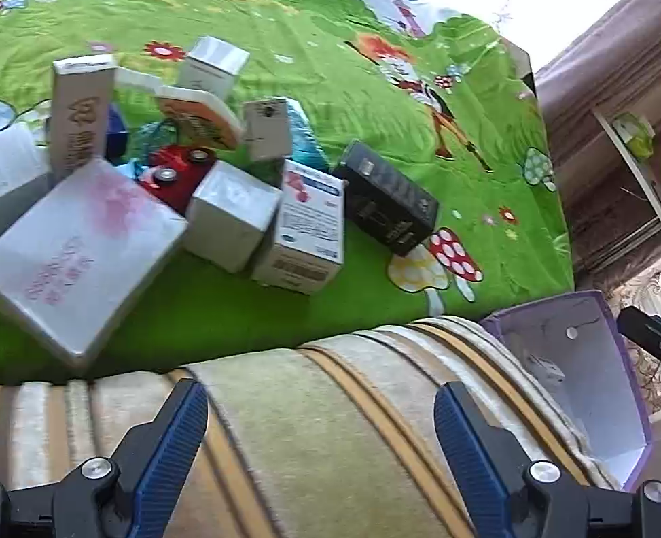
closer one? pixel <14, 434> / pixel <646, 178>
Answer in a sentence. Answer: Of pixel <14, 434> and pixel <646, 178>, the lower depth value goes to pixel <14, 434>.
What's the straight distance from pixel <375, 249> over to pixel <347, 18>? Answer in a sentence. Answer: The 3D distance between pixel <375, 249> and pixel <347, 18> comes to 426 mm.
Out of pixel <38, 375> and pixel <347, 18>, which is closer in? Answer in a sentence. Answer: Of pixel <38, 375> and pixel <347, 18>, the shallower in depth is pixel <38, 375>.
